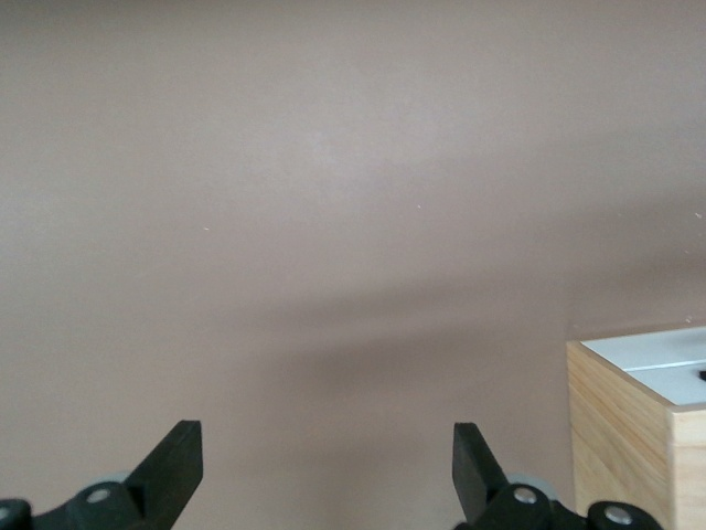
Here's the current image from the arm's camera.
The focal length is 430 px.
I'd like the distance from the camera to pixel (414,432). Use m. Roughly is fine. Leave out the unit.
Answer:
0.59
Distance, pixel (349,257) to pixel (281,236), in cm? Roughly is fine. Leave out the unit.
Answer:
9
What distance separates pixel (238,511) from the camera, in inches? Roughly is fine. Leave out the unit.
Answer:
24
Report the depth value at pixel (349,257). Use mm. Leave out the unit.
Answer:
558
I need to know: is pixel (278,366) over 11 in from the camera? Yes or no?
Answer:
Yes
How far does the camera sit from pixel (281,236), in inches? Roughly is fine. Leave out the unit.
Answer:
22
